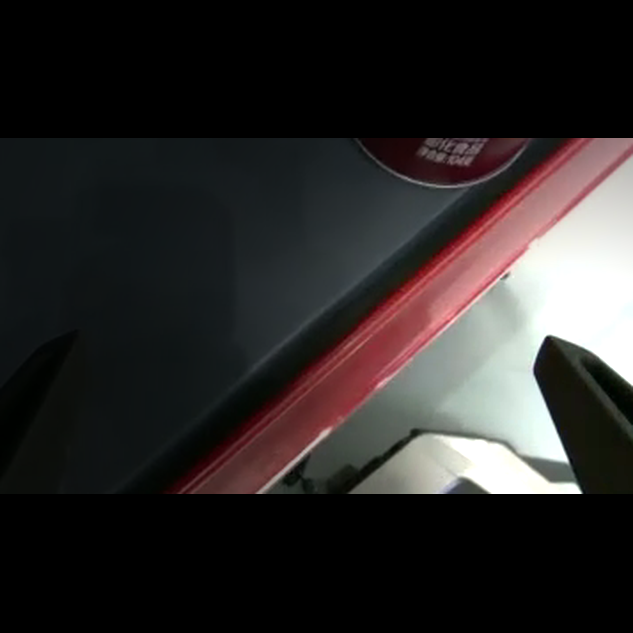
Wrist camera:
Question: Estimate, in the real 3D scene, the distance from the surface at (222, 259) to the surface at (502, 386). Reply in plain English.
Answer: Measured in 3D, the distance from the surface at (222, 259) to the surface at (502, 386) is 44.5 in.

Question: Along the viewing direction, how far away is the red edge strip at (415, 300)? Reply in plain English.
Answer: From the look of it, the red edge strip at (415, 300) is 7.4 in from the camera.

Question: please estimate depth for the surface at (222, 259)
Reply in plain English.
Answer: The camera sees the surface at (222, 259) at a depth of 7.0 in.

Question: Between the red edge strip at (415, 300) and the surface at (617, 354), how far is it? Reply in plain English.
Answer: The estimated distance from the red edge strip at (415, 300) to the surface at (617, 354) is 49.4 in.

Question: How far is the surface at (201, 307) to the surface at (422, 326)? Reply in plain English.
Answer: As the crow flies, the surface at (201, 307) to the surface at (422, 326) is 3.1 in.

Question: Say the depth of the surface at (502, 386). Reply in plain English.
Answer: In camera coordinates, the surface at (502, 386) has a depth of 48.0 in.

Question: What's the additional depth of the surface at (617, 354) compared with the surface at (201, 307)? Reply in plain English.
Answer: The distance from the camera to the surface at (617, 354) minus the distance to the surface at (201, 307) comes out to 43.8 in.

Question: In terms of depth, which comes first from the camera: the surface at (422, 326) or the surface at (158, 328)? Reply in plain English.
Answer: Comparing how far the surface at (422, 326) and the surface at (158, 328) are from the camera, the nearer is the surface at (158, 328).

